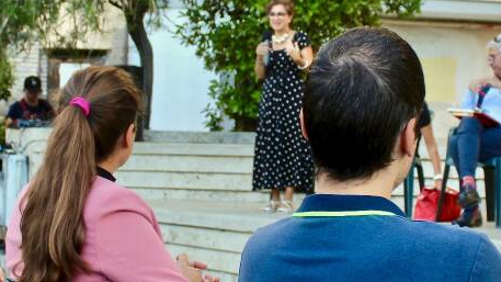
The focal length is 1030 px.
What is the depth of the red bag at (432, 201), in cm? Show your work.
Edges: (413, 208), (461, 208)
Real span ≈ 32.4 cm
Span in pixels = 461 − 413 = 48 px
Depth = focal length × real span / span in pixels = 1030 × 32.4 / 48 = 695.2 cm
